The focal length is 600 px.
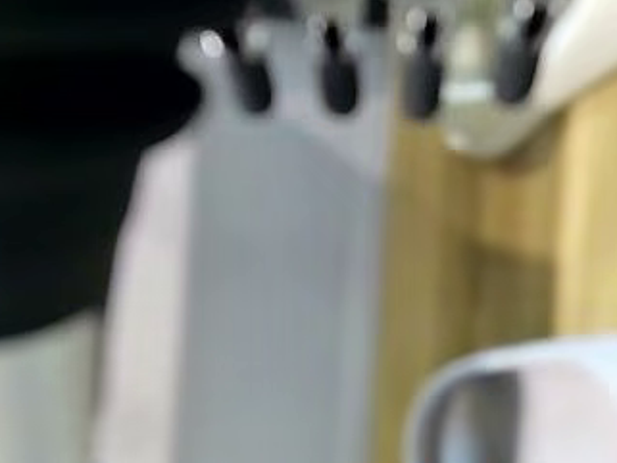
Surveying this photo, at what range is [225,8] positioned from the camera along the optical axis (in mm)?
75

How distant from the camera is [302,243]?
0.539 meters

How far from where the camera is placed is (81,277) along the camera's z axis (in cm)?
9.8

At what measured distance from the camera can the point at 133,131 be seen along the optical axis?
3.24 inches

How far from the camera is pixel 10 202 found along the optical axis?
81mm

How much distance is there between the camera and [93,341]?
0.110 metres
